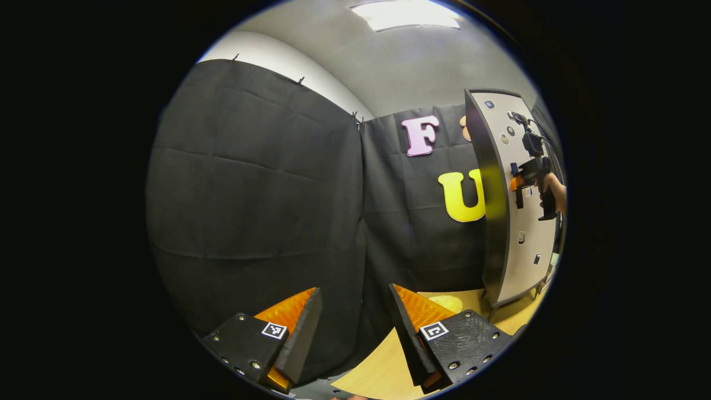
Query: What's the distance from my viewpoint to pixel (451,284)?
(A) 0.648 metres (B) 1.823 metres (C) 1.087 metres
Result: A
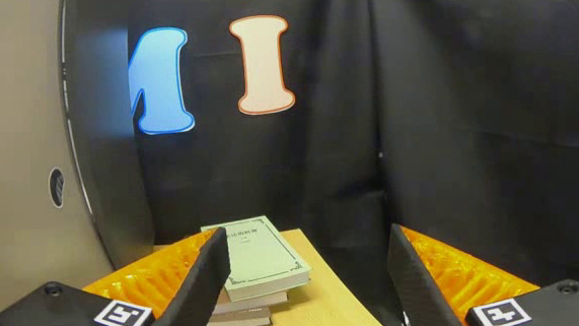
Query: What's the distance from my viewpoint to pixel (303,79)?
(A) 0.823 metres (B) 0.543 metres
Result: A
